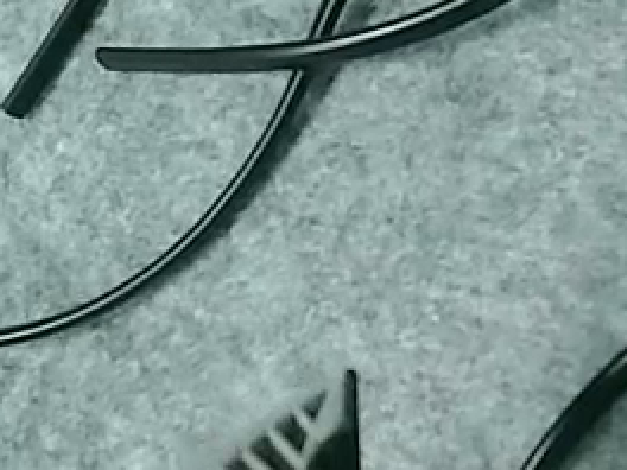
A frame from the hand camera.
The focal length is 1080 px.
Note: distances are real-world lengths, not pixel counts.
The vector from the spot at (x=134, y=186) to the spot at (x=561, y=390) has a length of 84 mm.
The vector from the spot at (x=169, y=41) to the spot at (x=492, y=350) has a length of 82 mm.
The vector from the spot at (x=471, y=160) to the spot at (x=606, y=352) has a length of 35 mm.
From the viewpoint, the spot at (x=169, y=41) is farther than the spot at (x=561, y=390) by approximately 46 mm.
The distance from the camera to the spot at (x=390, y=333) is 161 mm.
The estimated depth of the spot at (x=606, y=352) from the camera is 145 mm.
The distance from the camera to the spot at (x=134, y=186) exceeds that to the spot at (x=471, y=160) by 31 mm.
